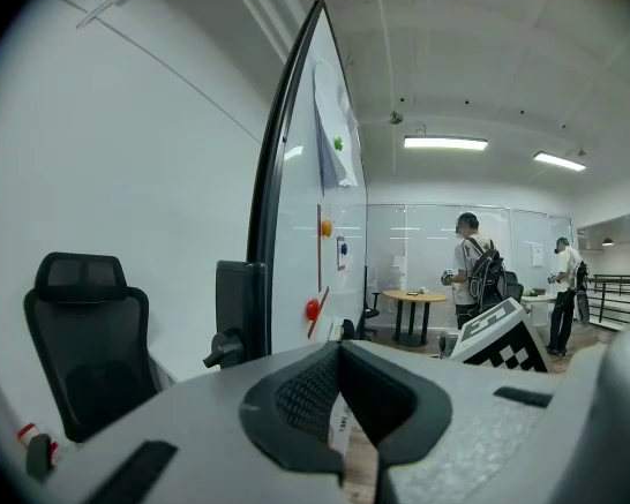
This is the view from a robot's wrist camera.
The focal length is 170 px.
camera proximity point (x=440, y=117) vs point (x=299, y=155) - Point (x=299, y=155)
Euclidean point (x=424, y=168)–point (x=280, y=295) - 4.00 m
point (x=319, y=234) depth (from camera) - 0.25 m
viewer distance to point (x=464, y=208) - 2.67 m
